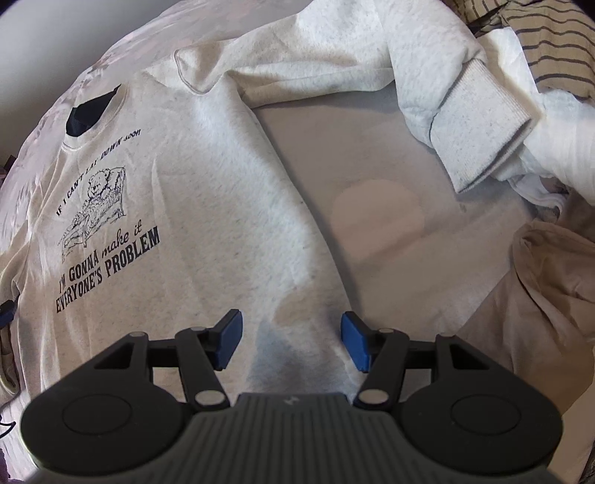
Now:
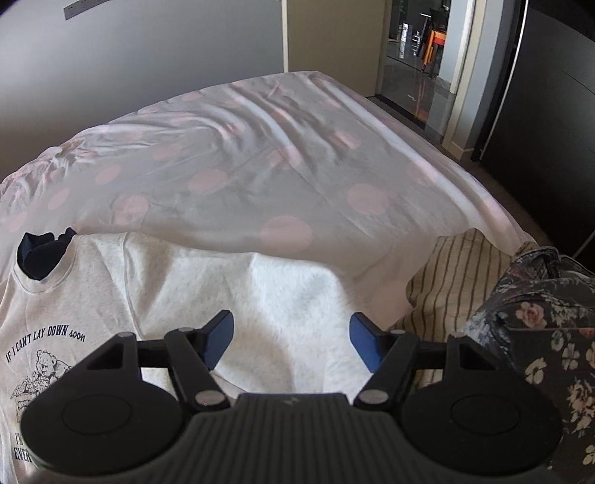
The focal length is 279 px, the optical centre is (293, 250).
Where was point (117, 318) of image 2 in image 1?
[174, 98]
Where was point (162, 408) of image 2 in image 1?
on the gripper
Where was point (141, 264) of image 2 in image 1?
[194, 57]
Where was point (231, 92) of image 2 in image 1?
out of view
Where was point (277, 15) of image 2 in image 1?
out of view
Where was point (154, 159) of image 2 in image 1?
[188, 22]
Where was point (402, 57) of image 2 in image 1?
out of view
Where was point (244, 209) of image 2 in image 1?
[281, 11]
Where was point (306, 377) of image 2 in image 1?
[367, 48]
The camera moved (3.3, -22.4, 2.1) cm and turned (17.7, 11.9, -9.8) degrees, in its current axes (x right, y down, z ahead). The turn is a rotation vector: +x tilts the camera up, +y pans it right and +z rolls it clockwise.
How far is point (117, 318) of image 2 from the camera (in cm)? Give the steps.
Match in image 1: (174, 98)
Lens distortion: too large to triangulate
Depth ≈ 30.9 cm
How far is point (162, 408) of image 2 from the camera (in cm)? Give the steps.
Match in image 1: it moves with the camera, so can't triangulate
Depth ≈ 4.9 cm
